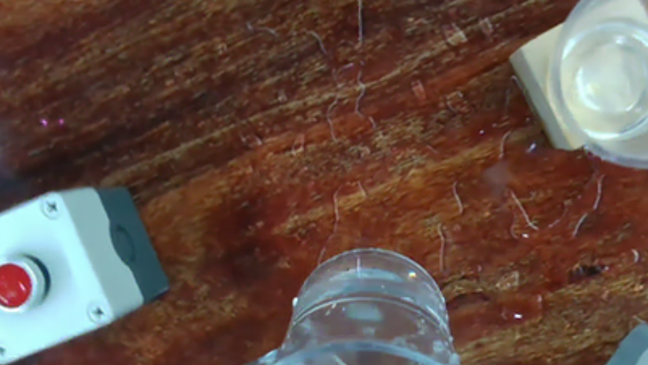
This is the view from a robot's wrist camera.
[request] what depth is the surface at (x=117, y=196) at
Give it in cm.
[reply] 45.3
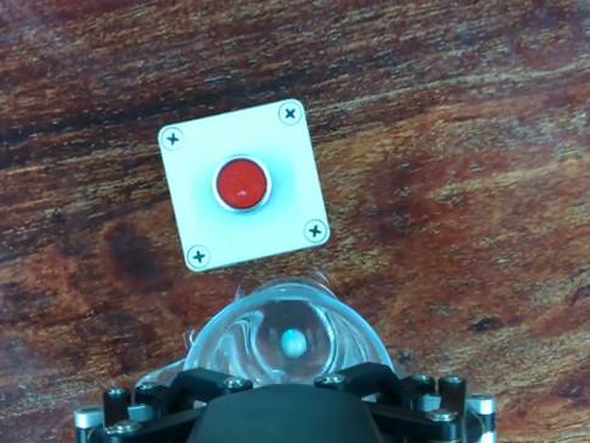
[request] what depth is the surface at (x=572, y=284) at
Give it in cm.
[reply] 36.6
